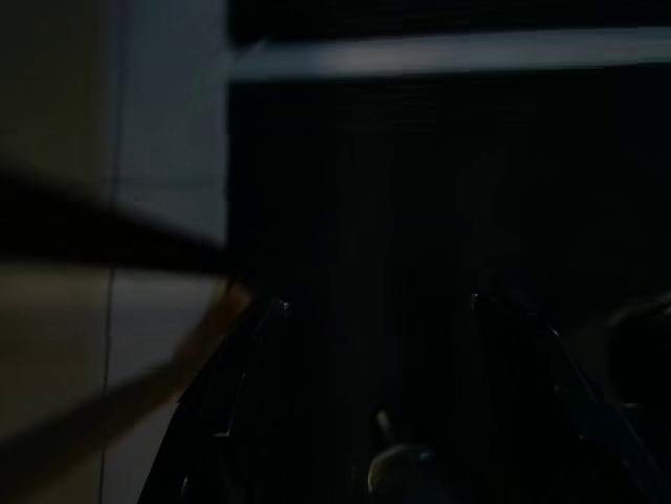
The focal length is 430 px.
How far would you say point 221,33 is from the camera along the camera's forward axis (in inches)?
26.95

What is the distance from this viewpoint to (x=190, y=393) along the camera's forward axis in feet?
0.25

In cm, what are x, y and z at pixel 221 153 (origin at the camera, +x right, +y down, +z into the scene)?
(-19.4, -14.4, 66.5)

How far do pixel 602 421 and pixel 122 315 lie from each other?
68.6cm

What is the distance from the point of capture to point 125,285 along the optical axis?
634 mm

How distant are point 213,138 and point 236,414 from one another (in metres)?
0.66

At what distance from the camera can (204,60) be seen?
2.234 feet

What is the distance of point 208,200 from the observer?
65.2 cm

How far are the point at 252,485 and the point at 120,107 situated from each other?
30.06 inches

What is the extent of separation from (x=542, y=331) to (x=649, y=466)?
2.9 cm

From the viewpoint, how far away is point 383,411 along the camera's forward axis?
60.2cm

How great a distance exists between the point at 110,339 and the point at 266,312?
637 mm

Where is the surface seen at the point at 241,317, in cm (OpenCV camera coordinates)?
(-2.5, 1.8, 10.3)

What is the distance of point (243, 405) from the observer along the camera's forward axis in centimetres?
7.4

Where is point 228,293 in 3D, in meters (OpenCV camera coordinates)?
(-0.174, 0.072, 0.629)

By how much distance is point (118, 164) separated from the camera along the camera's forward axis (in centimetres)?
67.1

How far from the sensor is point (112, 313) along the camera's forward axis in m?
0.63

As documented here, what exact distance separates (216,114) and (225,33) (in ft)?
0.45
